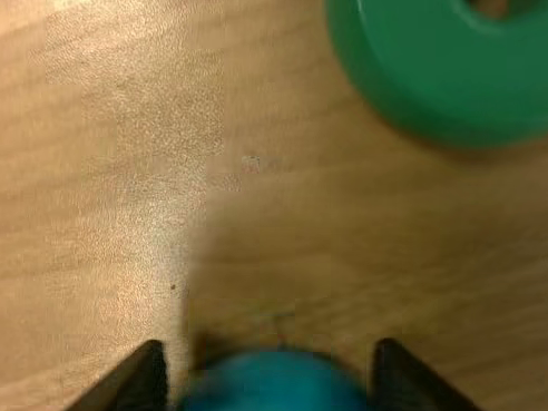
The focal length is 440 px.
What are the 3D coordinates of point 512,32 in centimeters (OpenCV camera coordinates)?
(3.9, -2.8, 7.2)

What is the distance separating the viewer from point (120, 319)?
0.11 m

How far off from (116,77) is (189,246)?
41 millimetres

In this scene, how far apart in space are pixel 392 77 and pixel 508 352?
0.238 feet

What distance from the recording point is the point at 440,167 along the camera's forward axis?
0.315ft

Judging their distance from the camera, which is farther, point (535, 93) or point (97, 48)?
point (97, 48)

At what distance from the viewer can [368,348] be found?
0.10 metres

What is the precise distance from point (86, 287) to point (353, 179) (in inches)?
2.71

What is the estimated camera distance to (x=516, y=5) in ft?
0.27

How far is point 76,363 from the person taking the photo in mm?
109

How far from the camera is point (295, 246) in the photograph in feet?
0.33

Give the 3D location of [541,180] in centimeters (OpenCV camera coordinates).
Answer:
(5.8, -0.5, 9.5)

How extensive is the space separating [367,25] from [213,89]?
0.118 feet

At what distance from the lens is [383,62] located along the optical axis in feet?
0.24

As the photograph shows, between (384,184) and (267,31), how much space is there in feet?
0.14

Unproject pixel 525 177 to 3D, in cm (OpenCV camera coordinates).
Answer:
(5.5, -0.6, 9.5)

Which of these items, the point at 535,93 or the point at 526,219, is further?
the point at 526,219

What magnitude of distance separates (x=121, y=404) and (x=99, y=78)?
0.07m

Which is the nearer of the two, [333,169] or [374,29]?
[374,29]

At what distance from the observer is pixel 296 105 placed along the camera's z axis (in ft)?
0.31

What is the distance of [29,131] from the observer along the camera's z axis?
9.8 cm
